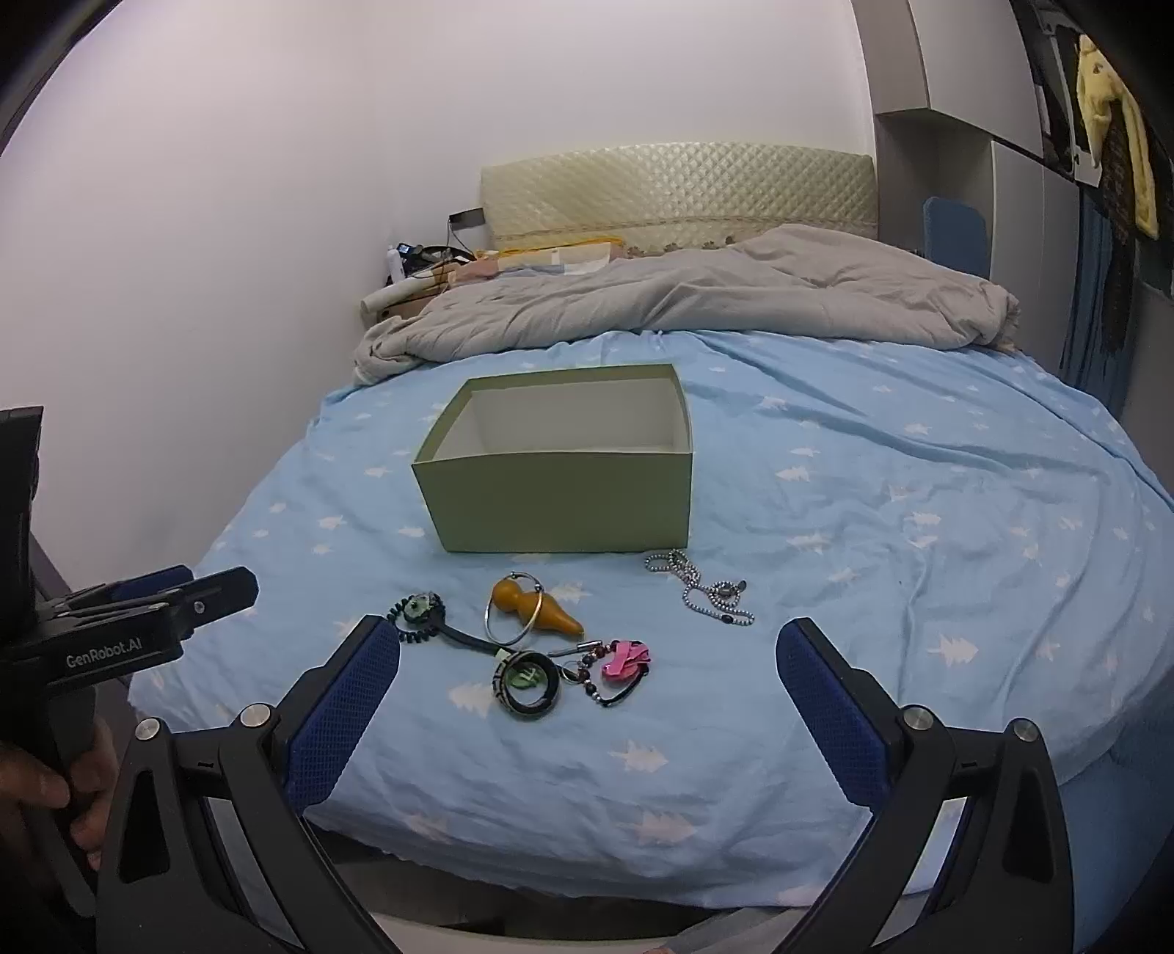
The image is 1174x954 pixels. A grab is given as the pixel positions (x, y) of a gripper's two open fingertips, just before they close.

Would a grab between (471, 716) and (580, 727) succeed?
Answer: No

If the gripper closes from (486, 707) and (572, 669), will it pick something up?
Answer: Yes

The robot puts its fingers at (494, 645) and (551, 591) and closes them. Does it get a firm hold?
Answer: Yes

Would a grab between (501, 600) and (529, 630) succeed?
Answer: No

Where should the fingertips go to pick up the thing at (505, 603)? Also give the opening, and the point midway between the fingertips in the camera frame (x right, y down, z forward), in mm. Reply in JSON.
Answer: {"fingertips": [[508, 621], [557, 595]], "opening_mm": 46, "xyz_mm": [-40, 97, 361]}

